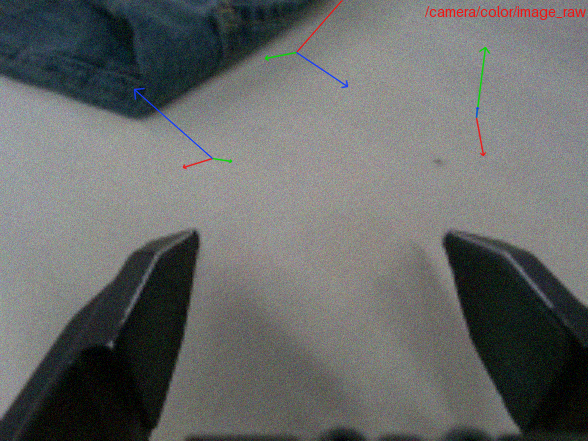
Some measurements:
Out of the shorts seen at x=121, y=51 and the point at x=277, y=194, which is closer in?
point at x=277, y=194
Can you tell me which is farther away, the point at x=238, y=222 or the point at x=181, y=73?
point at x=181, y=73
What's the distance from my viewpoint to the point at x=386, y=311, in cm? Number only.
10.7
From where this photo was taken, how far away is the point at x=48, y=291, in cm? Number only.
10.6
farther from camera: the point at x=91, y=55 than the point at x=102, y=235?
Yes.
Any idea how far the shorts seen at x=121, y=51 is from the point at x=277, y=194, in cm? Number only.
11.4
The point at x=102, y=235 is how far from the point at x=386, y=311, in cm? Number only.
9.4
